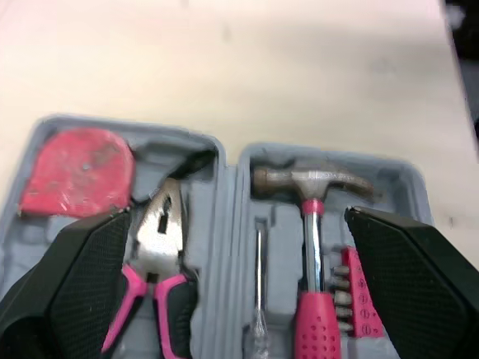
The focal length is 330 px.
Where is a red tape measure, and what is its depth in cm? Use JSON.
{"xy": [75, 174], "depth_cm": 18.9}
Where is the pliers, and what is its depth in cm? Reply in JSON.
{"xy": [157, 240], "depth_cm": 17.6}
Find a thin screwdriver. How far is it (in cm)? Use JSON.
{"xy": [257, 263], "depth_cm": 17.6}
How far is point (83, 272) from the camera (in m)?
0.067
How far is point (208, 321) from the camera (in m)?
0.163
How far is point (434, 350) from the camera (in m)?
0.063
